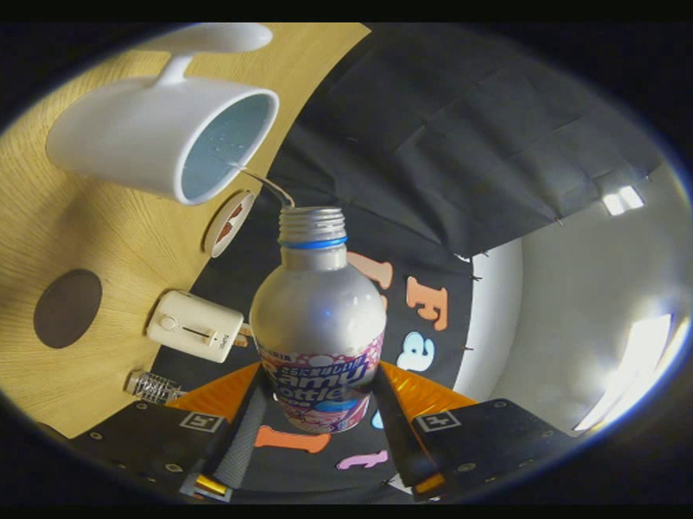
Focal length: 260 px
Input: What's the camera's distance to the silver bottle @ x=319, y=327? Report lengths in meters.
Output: 0.096
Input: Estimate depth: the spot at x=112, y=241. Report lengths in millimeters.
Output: 168
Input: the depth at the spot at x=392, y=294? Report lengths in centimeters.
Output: 101.4
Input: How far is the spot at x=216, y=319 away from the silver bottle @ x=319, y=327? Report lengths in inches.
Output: 17.0
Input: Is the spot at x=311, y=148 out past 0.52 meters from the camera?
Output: yes
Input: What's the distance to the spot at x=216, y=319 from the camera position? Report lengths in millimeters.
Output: 441
